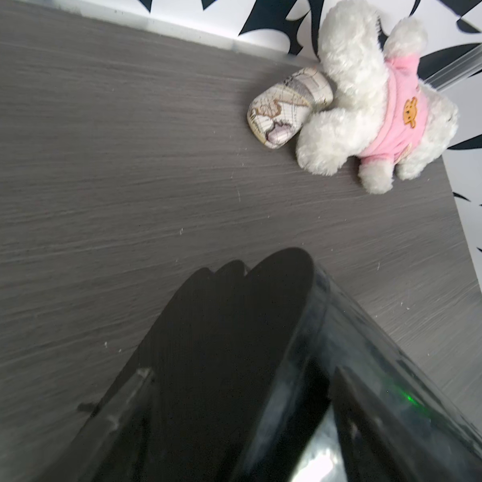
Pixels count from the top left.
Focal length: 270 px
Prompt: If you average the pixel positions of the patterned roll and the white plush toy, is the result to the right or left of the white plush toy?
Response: left

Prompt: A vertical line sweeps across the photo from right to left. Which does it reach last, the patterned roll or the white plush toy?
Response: the patterned roll

